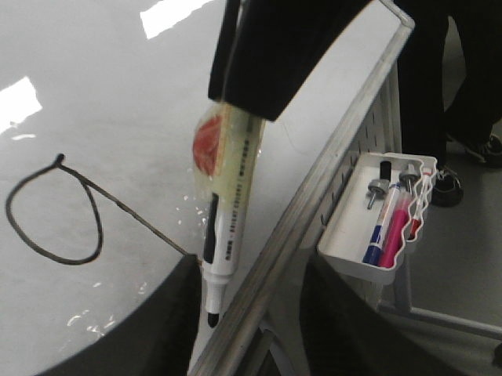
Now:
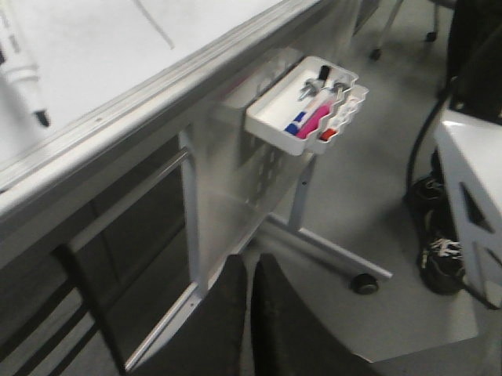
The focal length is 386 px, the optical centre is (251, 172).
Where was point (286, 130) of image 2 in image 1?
[367, 257]
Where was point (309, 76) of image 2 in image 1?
[370, 175]
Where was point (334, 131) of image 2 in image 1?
[418, 222]
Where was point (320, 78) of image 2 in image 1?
[383, 178]
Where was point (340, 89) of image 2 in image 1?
[410, 181]
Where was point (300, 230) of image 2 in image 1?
[411, 310]
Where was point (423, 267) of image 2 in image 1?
out of view
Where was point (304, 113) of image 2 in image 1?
[380, 226]
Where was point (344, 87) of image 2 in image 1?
[413, 178]
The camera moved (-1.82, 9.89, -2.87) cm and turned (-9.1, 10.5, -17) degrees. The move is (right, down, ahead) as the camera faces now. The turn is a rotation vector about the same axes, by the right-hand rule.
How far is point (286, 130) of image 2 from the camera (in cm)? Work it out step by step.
In image 1: (367, 257)
Lens distortion: small
Without the rotation = (367, 257) rotated by (9.1, -10.5, 17) degrees = (273, 212)
Disparity in y = 212 − 130 = 82 px
Pixels from centre = 212 − 172 = 40 px
Depth = (focal length × move down − pixels from centre × move ahead) ÷ disparity = (386 × 9.89 − 40 × (-2.87)) ÷ 82 = (3817.54 − (-114.8)) ÷ 82 = 3932.34 ÷ 82 = 48.0 cm
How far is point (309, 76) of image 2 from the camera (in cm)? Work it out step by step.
In image 1: (370, 175)
Lens distortion: small
Without the rotation = (370, 175) rotated by (9.1, -10.5, 17) degrees = (300, 139)
Disparity in y = 139 − 76 = 63 px
Pixels from centre = 139 − 172 = -33 px
Depth = (focal length × move down − pixels from centre × move ahead) ÷ disparity = (386 × 9.89 − (-33) × (-2.87)) ÷ 63 = (3817.54 − 94.71) ÷ 63 = 3722.83 ÷ 63 = 59.1 cm
